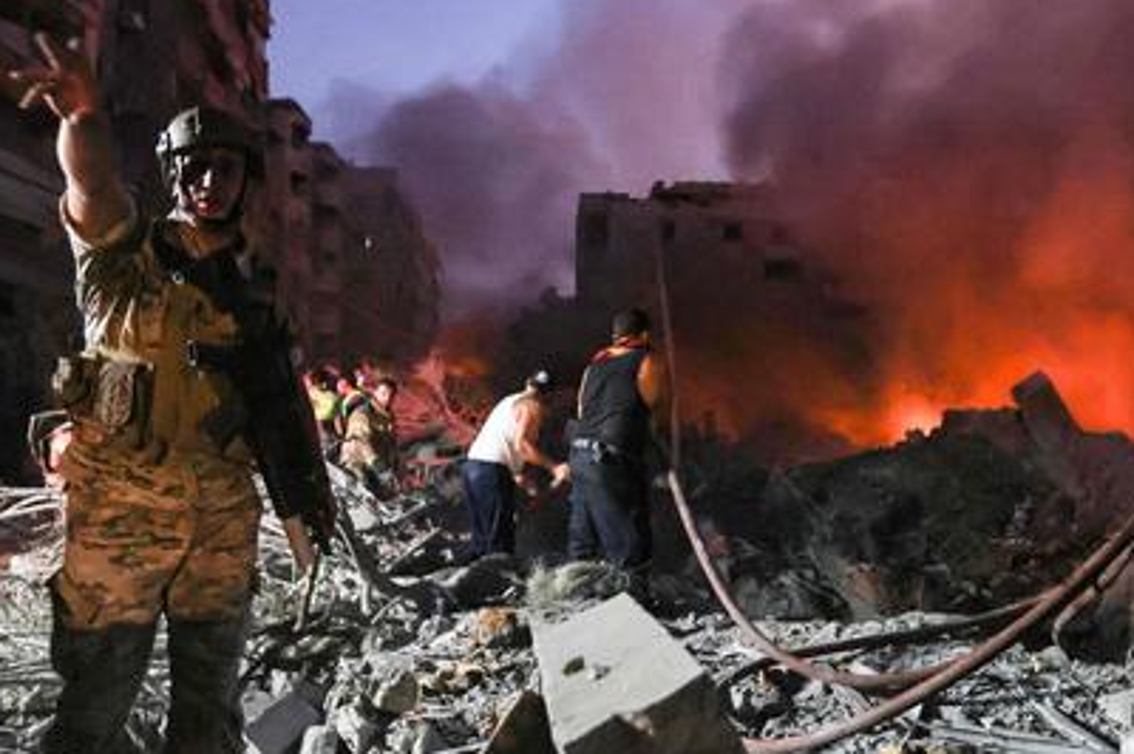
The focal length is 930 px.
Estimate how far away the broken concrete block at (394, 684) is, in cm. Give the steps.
Endpoints: (396, 658), (396, 717)
Real span ≈ 28.0 cm
Apparent span = 717 − 658 = 59 px
Distance from the camera = focal length × real span / apparent span = 930 × 28.0 / 59 = 441.4 cm
